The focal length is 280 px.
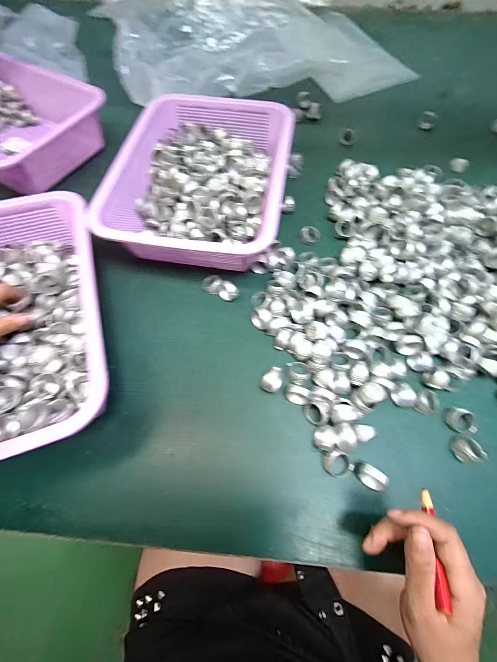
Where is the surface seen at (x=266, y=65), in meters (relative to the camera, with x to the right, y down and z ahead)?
(0.032, -0.473, 0.507)

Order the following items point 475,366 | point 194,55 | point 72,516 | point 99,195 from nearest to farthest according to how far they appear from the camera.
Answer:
point 72,516 < point 475,366 < point 99,195 < point 194,55

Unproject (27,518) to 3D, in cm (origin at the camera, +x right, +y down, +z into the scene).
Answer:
(-21.1, 18.0, 27.2)

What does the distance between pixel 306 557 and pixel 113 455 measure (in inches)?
8.25

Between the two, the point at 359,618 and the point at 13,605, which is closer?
the point at 359,618

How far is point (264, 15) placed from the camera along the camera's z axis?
0.645 meters

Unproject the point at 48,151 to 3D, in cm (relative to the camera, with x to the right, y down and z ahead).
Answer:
(-30.0, -26.9, 42.5)

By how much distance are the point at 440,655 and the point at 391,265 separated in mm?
349

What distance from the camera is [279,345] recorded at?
34.0 cm

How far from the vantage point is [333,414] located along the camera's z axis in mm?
291

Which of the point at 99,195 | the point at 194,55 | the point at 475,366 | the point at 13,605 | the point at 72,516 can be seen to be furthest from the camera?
the point at 13,605

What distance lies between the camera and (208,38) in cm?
64.3

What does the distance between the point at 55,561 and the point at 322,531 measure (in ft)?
3.480

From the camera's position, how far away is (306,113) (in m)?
0.546

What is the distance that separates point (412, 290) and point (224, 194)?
0.284 meters

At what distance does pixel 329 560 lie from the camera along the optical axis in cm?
25.7

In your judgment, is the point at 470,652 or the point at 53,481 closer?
the point at 470,652

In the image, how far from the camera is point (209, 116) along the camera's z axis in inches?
18.44

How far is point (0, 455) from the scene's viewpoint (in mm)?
219

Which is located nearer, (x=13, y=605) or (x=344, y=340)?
(x=344, y=340)

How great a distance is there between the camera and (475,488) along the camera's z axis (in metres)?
0.281

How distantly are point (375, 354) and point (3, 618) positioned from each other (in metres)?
1.222

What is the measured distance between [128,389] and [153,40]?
775mm
